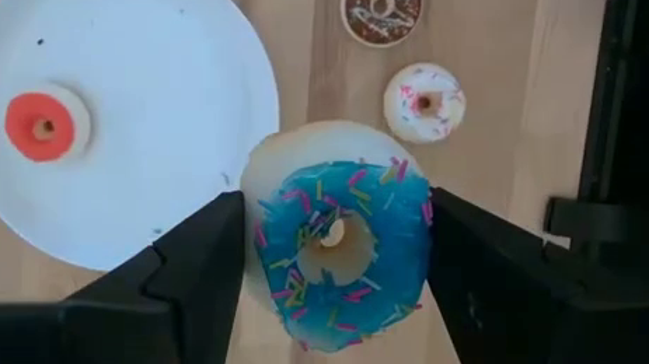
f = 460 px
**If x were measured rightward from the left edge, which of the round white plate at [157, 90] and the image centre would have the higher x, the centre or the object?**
the centre

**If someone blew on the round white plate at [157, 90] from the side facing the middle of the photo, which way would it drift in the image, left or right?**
left

